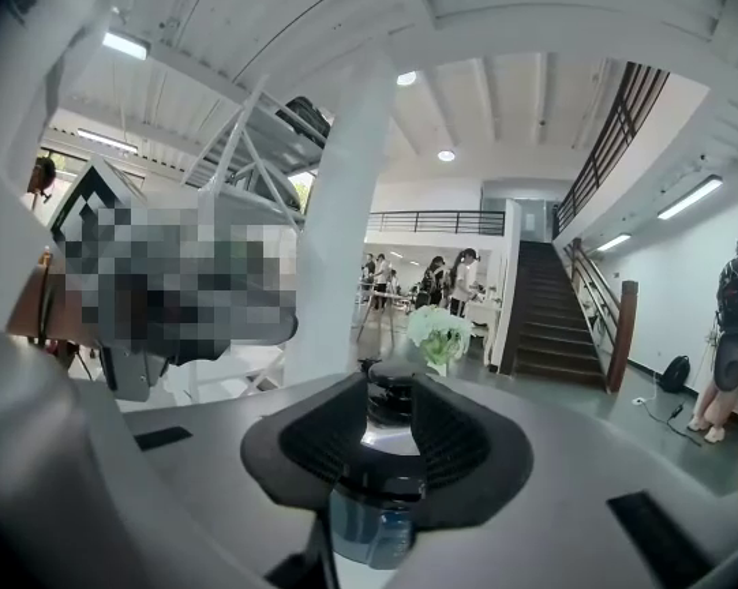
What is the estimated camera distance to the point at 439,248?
6.687 meters

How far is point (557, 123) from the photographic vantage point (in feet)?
10.774

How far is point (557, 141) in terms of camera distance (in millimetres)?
3903

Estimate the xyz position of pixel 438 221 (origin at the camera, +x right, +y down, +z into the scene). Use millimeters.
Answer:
(2428, -2551, 6681)

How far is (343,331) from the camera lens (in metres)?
1.105

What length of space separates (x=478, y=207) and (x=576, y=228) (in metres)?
3.672

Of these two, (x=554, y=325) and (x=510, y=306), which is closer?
(x=510, y=306)

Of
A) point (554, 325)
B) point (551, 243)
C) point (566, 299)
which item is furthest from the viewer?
point (551, 243)

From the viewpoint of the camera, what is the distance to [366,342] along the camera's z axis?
307.5cm

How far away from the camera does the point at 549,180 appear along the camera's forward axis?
4523 millimetres

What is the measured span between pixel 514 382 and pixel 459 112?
7.074 meters

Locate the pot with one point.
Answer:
[367,526]

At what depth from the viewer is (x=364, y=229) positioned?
42.89 inches

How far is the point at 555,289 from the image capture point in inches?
118.45

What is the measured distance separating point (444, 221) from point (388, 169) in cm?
328.4

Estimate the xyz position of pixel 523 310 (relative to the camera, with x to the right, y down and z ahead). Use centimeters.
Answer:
(176.3, 21.8, 201.4)

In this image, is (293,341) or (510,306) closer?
(293,341)

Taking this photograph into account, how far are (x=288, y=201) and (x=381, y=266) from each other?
16.293 feet
